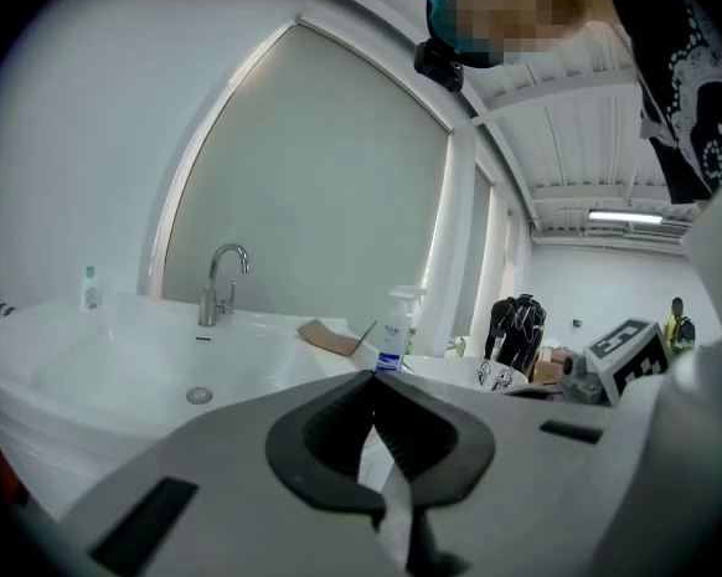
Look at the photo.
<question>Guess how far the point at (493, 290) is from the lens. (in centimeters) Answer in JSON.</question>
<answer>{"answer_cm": 203.8}</answer>
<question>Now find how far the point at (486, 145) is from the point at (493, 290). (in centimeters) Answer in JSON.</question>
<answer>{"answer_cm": 174.0}</answer>
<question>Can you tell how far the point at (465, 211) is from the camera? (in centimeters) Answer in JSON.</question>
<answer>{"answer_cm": 132.3}</answer>
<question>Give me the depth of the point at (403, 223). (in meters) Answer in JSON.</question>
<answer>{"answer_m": 1.157}</answer>
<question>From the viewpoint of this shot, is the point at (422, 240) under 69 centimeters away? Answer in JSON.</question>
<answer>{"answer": false}</answer>
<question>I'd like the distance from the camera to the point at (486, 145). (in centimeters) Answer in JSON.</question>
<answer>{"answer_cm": 147.3}</answer>
